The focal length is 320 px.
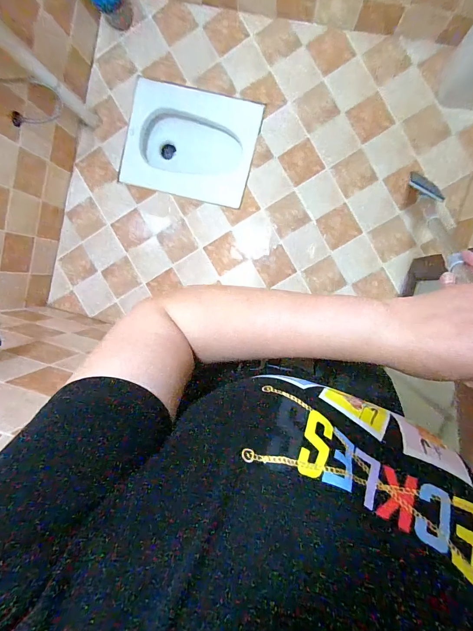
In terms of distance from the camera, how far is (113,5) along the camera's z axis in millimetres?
1177

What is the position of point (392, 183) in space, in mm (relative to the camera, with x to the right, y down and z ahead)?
(632, -537, 1281)

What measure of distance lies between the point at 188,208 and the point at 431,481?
4.587 feet

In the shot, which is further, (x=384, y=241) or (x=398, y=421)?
(x=384, y=241)

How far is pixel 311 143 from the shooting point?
1.248 m

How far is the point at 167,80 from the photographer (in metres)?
1.329

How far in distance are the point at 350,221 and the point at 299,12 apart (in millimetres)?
774

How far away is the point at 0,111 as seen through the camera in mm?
989

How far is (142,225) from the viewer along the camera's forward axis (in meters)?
1.447

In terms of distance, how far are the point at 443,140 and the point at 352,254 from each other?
53.4 centimetres

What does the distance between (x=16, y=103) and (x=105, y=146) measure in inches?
15.05

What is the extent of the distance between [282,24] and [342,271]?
3.125 ft

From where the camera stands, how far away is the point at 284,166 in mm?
1285

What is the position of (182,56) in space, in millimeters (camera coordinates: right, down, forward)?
(-220, -1046, 1274)

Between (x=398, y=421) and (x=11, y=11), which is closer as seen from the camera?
(x=398, y=421)

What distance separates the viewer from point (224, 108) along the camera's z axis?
1328 mm

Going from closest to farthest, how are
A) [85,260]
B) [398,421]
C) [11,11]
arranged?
[398,421]
[11,11]
[85,260]

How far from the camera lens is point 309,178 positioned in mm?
1270

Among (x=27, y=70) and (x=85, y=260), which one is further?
(x=85, y=260)

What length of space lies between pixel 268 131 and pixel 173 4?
578mm

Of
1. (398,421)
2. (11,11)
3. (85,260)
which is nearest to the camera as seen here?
(398,421)

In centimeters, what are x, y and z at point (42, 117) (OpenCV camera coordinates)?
(-69.6, -71.0, 113.3)

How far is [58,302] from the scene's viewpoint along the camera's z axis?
4.989 ft
